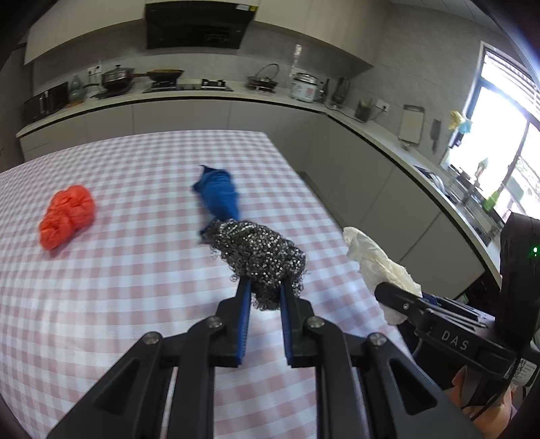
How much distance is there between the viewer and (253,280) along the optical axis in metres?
0.12

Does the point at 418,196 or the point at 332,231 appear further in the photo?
the point at 418,196

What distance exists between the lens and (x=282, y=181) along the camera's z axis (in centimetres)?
38.7

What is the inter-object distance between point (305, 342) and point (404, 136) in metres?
2.05

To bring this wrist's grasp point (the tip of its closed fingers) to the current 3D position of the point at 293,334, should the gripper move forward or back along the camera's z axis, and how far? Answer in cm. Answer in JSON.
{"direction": "back", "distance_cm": 5.9}

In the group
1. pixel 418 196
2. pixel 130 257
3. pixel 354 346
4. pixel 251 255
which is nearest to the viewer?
pixel 354 346

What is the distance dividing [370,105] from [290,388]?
7.607 feet

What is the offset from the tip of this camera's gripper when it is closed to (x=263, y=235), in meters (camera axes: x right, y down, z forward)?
(0.000, -0.031, 0.009)

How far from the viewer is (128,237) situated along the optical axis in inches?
8.89

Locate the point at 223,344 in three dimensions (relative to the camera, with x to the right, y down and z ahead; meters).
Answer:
(-0.014, 0.041, 0.066)

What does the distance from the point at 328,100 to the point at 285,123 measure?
90.2cm

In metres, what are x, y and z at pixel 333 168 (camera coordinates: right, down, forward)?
(0.618, -0.547, 1.684)

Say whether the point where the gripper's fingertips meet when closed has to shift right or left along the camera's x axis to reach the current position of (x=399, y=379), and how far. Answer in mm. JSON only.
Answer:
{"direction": "right", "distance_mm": 46}

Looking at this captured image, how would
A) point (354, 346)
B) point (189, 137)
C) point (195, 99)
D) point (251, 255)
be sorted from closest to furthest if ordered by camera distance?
point (354, 346) < point (251, 255) < point (189, 137) < point (195, 99)

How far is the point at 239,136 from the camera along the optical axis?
51.1 cm

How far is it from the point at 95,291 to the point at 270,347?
0.20 meters

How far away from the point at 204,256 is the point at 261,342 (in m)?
0.12

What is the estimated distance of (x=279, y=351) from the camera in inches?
6.81

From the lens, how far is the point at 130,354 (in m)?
0.05

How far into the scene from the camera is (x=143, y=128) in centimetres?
125.9

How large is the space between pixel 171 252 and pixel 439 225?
126.7 centimetres

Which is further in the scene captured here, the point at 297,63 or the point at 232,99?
the point at 297,63

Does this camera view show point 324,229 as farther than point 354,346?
Yes

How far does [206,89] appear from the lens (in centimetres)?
128.0

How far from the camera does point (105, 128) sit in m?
1.12

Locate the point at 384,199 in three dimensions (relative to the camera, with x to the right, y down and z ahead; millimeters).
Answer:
(833, -212, 1222)

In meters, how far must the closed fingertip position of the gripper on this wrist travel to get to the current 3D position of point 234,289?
0.09
